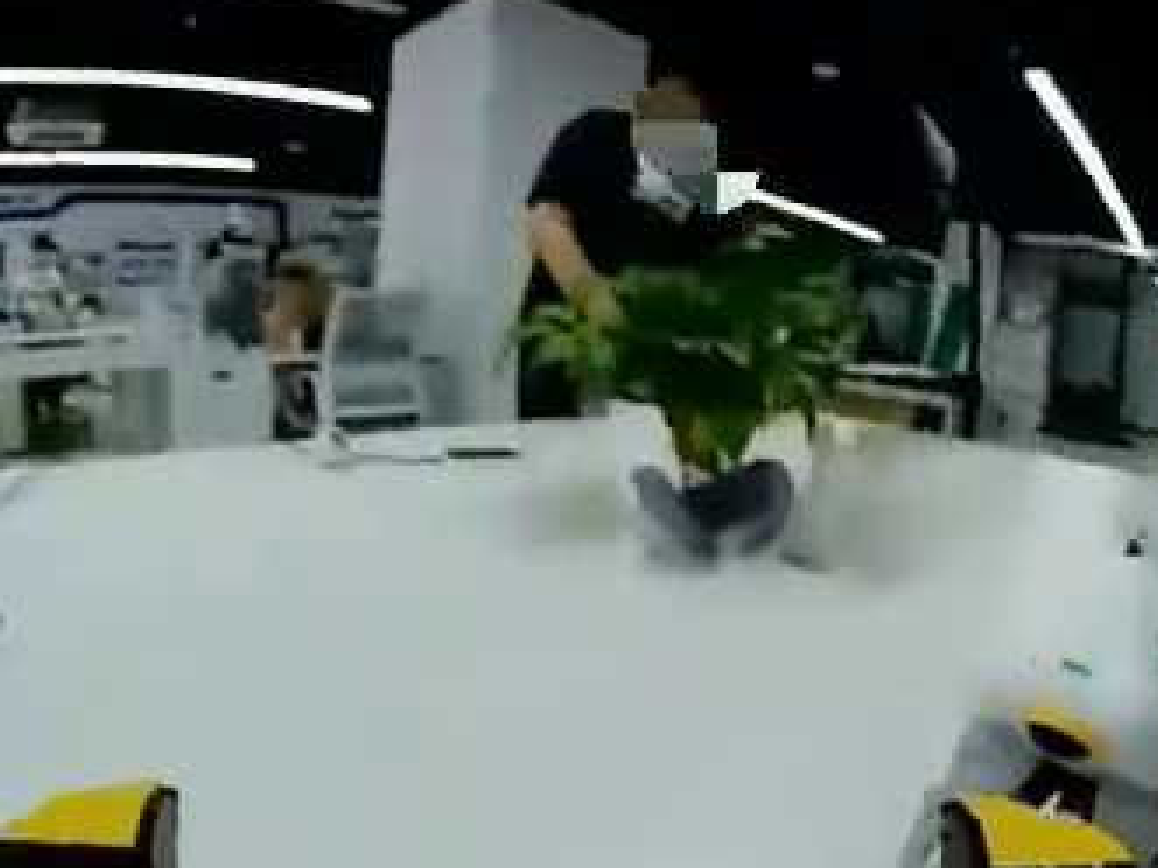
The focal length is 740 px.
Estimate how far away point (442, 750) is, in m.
0.383
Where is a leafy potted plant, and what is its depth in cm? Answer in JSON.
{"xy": [729, 344], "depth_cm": 71.4}
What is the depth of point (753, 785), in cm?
35.9
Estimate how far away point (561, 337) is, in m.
0.812
